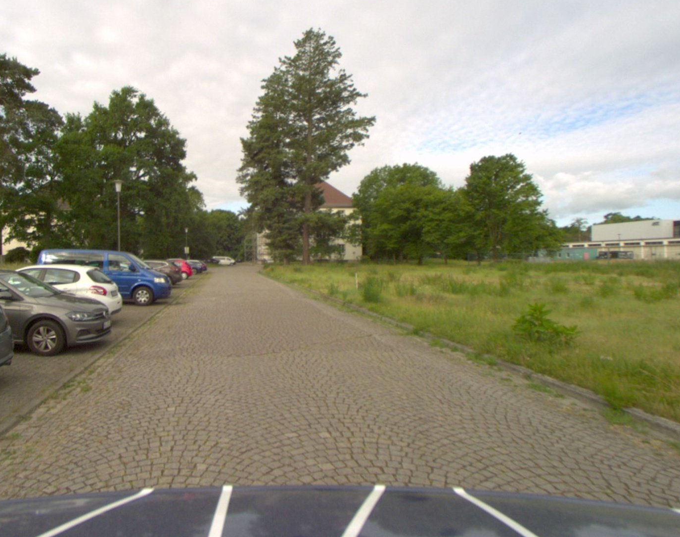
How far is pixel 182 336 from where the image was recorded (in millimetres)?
9276

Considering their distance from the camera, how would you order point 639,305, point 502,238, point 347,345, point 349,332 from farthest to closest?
point 502,238
point 639,305
point 349,332
point 347,345

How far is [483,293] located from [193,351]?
11.6m

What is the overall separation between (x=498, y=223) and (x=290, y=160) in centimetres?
2275

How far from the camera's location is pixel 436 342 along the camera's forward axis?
923cm

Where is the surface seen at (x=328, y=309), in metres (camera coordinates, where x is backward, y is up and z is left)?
(-15.38, -1.36, 0.56)

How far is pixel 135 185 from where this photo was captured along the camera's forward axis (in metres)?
55.9

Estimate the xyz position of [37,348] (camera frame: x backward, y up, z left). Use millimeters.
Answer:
(-6438, -1336, 4932)

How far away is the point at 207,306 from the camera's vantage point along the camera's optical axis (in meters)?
14.8

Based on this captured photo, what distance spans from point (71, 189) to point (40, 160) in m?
5.10

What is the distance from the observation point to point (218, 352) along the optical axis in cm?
787

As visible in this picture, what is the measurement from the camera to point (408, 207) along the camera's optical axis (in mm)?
61814

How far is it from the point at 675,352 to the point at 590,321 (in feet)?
12.6

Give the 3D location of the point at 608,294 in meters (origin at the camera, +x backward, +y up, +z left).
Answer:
(-16.59, -0.80, -7.97)

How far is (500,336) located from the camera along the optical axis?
29.0 feet

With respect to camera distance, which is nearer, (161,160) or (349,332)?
(349,332)

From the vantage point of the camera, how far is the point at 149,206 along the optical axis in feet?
203

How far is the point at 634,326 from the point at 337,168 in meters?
50.1

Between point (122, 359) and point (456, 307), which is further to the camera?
point (456, 307)

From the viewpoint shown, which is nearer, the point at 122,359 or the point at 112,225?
the point at 122,359

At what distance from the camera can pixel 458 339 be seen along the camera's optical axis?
9187mm

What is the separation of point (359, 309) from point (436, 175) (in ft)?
238

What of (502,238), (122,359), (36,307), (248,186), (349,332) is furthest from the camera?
(248,186)
